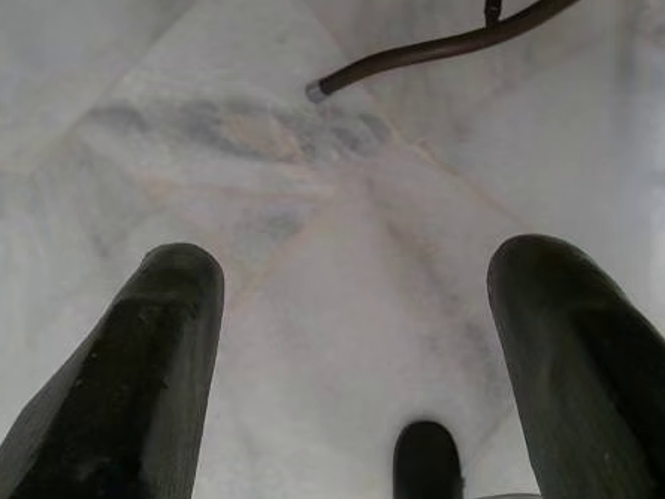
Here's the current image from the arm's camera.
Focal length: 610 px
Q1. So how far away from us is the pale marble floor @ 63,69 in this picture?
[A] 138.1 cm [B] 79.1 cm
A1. B

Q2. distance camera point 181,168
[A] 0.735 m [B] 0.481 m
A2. A

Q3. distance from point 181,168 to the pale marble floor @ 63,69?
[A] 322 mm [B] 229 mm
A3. B

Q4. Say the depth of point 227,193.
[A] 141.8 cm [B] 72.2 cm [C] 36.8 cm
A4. B

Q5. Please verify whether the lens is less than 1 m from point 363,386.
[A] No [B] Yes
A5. B

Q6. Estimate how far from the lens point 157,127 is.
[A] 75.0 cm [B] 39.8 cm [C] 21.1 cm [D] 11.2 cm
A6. A

